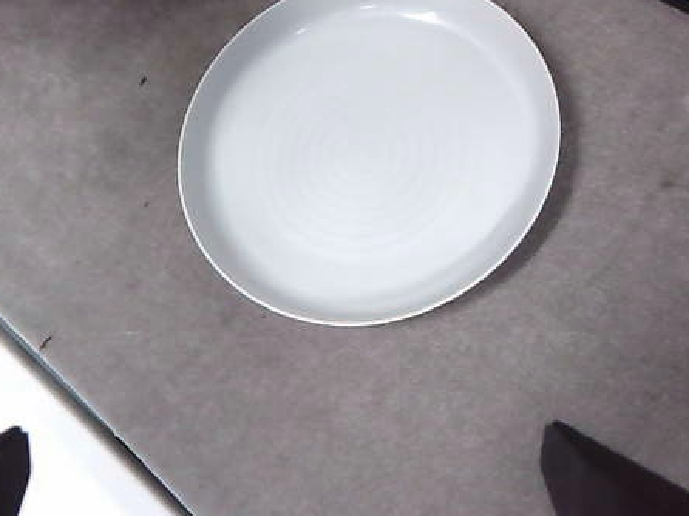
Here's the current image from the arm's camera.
[request] Operator check: the white plate at (x=368, y=153) left or right of TCP?
[reply] The answer is right.
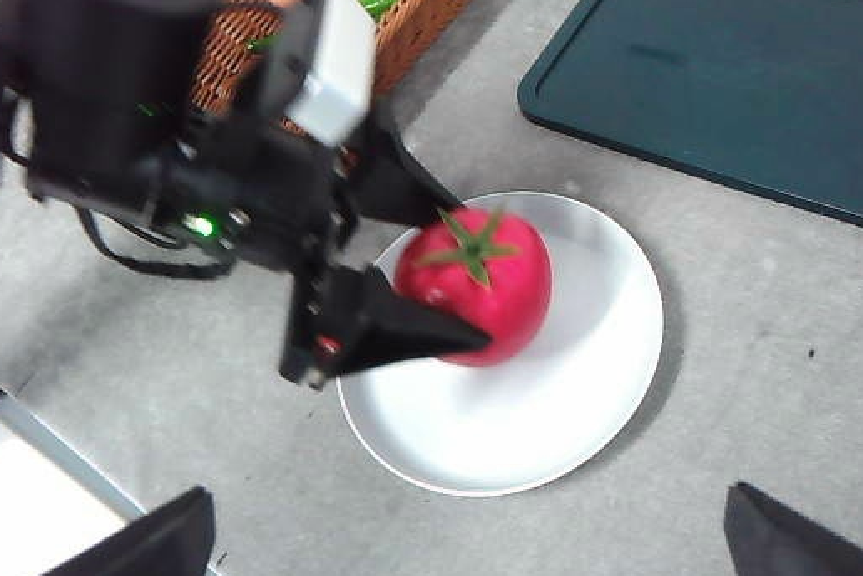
[request] Operator check: the white plate at (x=502, y=429) left or right of TCP?
[reply] The answer is right.
